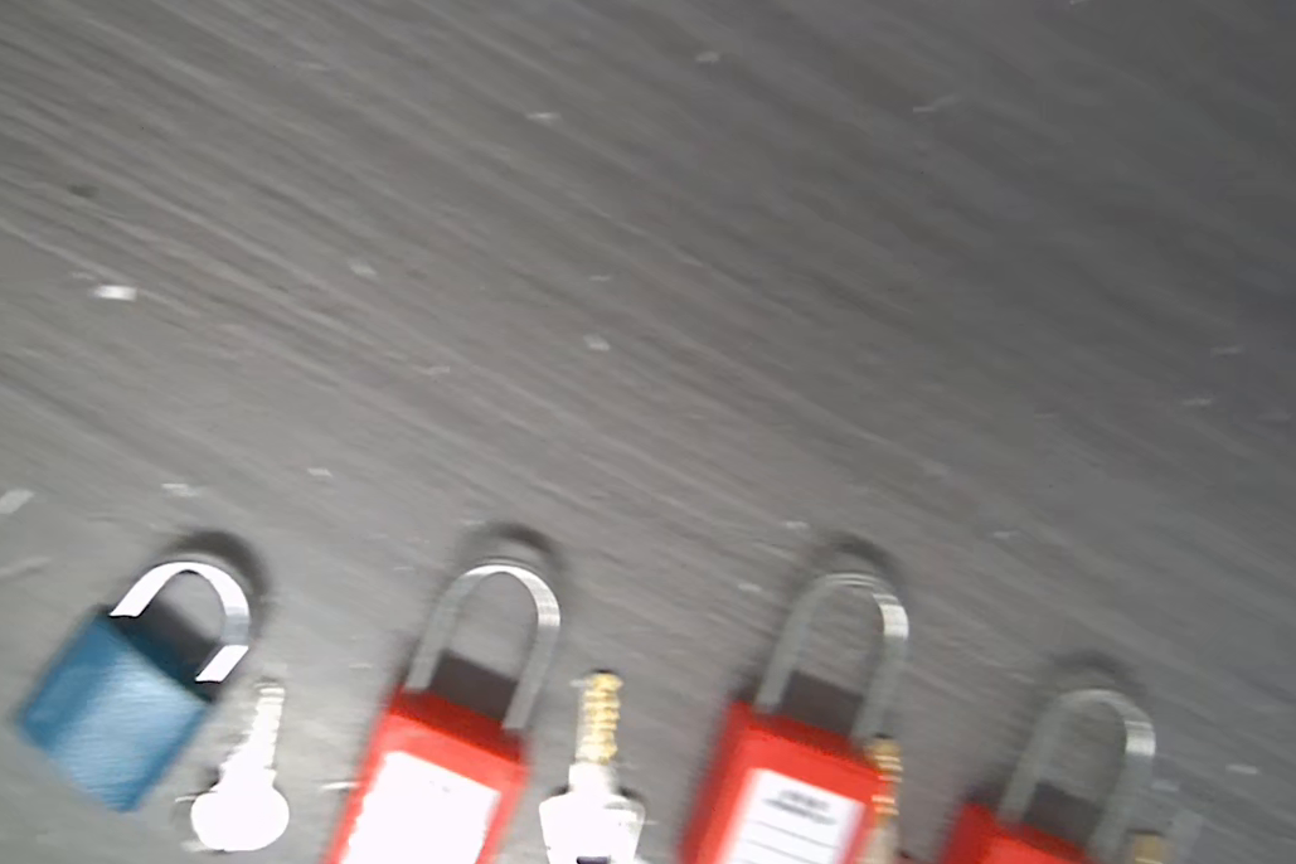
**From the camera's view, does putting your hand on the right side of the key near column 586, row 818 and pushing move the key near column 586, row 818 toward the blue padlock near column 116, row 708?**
Yes

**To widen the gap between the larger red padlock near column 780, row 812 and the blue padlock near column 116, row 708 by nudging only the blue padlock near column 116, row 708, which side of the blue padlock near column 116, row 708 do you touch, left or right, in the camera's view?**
Right

